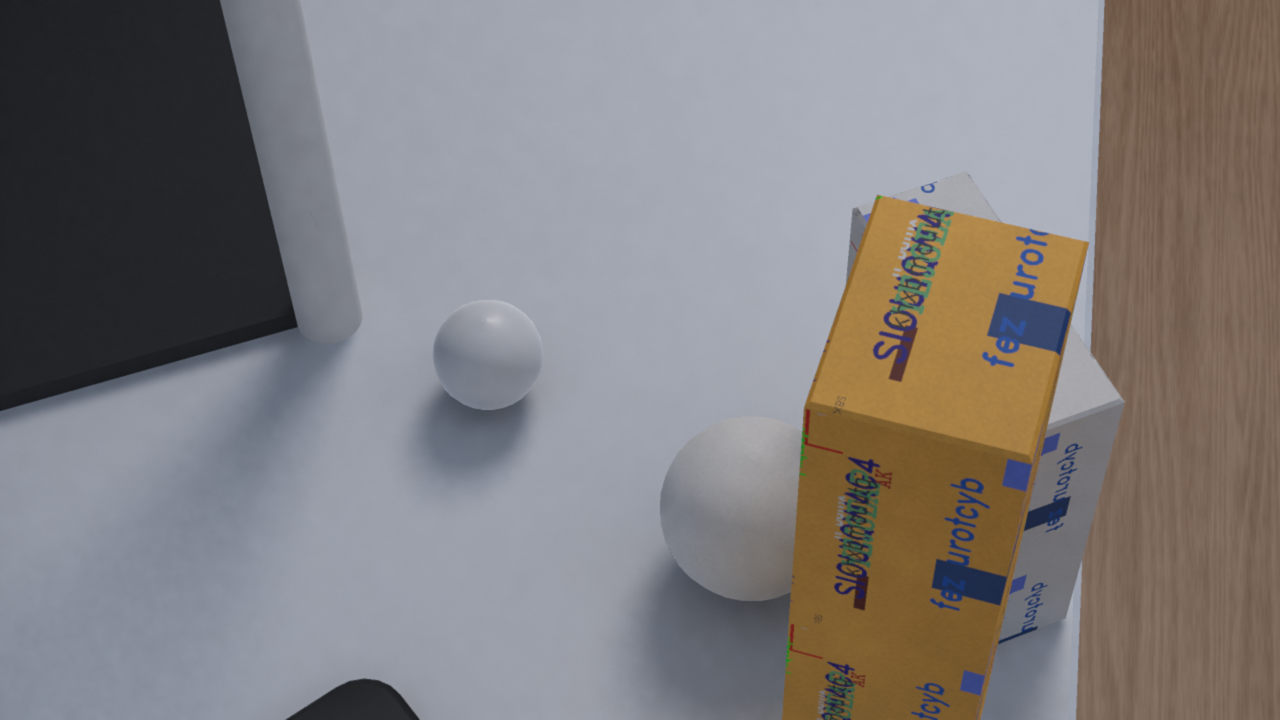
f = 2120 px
point column 1202, row 2 z distance from camera - 1.604 m
the ball @ column 487, row 354 z distance from camera - 0.517 m
point column 602, row 699 z distance from camera - 0.487 m
point column 1149, row 718 z distance from camera - 1.240 m
point column 1235, row 487 z distance from camera - 1.337 m
point column 217, row 456 z distance from camera - 0.531 m
